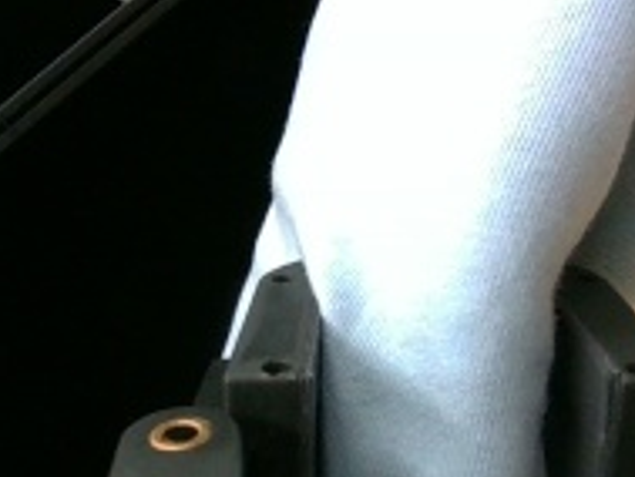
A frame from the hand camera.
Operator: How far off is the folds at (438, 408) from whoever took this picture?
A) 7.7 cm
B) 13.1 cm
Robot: A
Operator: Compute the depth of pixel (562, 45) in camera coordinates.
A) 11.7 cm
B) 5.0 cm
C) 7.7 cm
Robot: C
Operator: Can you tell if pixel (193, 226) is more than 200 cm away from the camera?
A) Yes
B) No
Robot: B
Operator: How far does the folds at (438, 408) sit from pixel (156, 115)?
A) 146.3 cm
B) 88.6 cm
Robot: B
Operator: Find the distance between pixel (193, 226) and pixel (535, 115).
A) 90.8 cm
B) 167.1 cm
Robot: A
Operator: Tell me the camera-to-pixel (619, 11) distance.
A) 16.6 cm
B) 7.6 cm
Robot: B
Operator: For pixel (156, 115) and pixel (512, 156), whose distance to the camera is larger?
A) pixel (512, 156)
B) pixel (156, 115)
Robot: B
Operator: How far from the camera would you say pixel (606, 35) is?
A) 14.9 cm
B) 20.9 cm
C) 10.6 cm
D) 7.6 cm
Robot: D
